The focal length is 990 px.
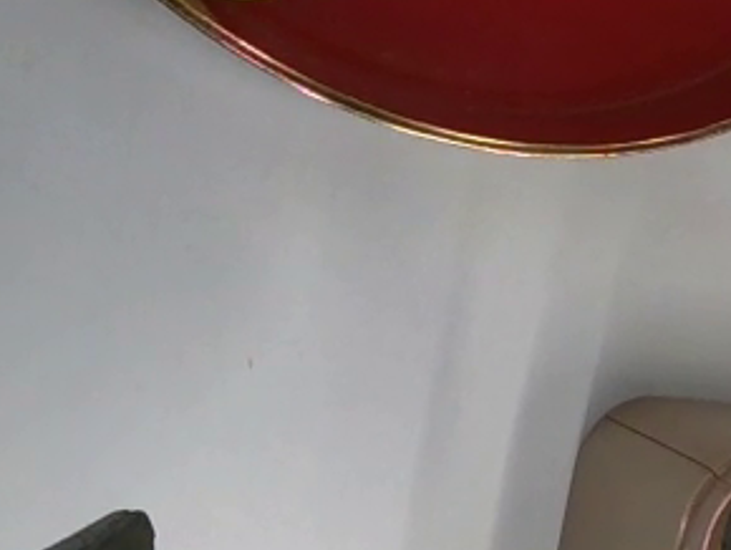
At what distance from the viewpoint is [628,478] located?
0.246 meters

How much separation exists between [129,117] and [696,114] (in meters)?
0.134

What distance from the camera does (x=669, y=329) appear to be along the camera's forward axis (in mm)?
273

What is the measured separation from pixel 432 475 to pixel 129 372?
0.082 meters

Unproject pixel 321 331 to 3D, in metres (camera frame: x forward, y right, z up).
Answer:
(0.245, -0.011, -0.014)

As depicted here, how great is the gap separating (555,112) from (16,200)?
0.411ft

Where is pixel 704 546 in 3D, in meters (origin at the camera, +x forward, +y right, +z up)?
(0.217, 0.079, -0.063)

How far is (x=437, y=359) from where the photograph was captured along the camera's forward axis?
25.4 cm

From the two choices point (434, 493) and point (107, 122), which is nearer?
point (107, 122)

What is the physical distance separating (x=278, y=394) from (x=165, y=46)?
83mm

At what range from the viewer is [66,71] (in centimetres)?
22.3

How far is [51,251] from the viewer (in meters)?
0.225

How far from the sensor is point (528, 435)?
0.867ft

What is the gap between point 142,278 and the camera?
0.759ft

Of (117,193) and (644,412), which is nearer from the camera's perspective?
(117,193)

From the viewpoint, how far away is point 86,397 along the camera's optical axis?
9.09 inches

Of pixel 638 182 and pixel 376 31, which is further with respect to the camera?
pixel 638 182

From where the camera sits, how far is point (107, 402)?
0.762 feet

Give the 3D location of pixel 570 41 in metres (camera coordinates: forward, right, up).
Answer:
(0.249, 0.051, 0.057)

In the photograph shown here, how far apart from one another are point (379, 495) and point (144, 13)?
12.7 cm

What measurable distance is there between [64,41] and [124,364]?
7.1 centimetres
